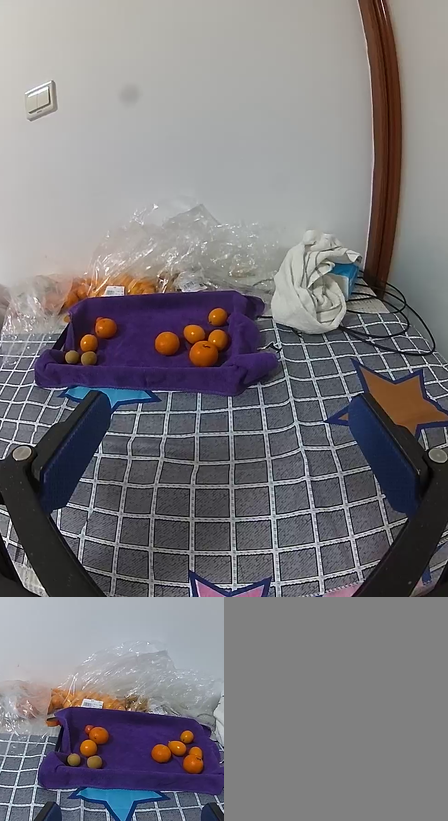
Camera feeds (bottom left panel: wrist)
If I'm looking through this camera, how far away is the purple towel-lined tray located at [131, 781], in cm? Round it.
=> 35
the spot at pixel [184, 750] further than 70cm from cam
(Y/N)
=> N
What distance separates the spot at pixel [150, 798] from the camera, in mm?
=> 340
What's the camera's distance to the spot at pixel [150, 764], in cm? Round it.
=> 41
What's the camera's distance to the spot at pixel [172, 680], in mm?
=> 588
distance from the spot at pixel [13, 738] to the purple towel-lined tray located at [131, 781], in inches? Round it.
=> 11
